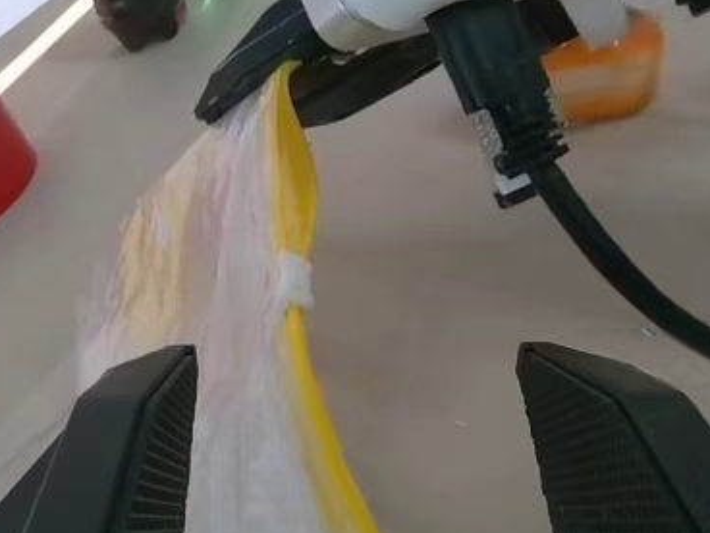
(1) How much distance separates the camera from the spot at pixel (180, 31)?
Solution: about 51.0 centimeters
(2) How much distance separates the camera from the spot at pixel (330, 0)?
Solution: about 13.4 centimeters
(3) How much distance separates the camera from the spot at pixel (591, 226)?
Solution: about 14.2 centimeters
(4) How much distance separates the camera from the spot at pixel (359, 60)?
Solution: about 20.4 centimeters
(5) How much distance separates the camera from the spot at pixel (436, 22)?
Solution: about 13.2 centimeters
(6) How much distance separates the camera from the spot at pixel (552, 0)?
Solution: about 15.2 centimeters
